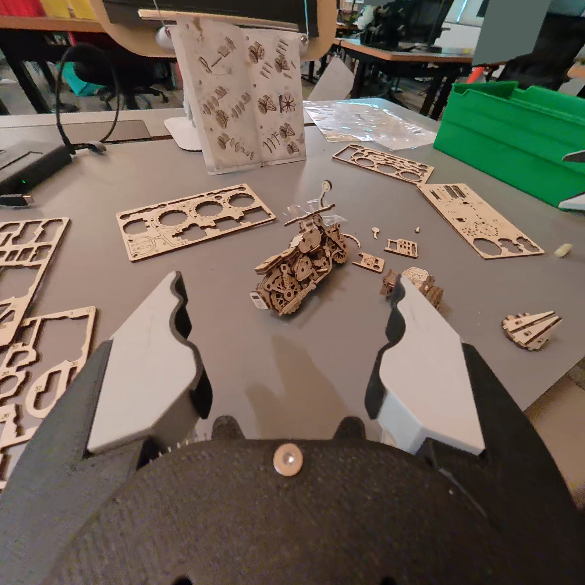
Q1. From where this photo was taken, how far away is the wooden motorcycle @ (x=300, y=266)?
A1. It's about 21.1 cm away.

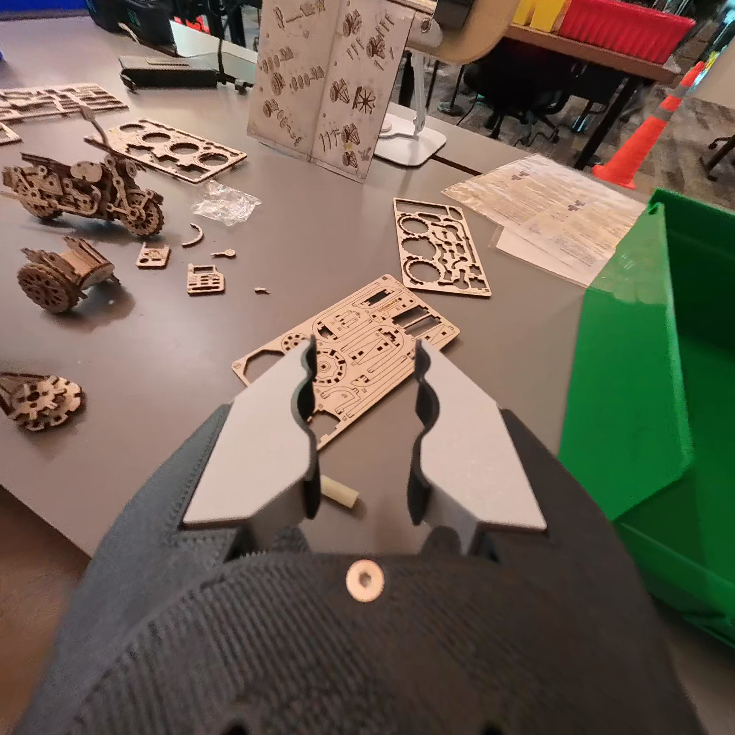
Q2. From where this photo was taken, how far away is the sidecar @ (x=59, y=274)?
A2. It's about 21.1 cm away.

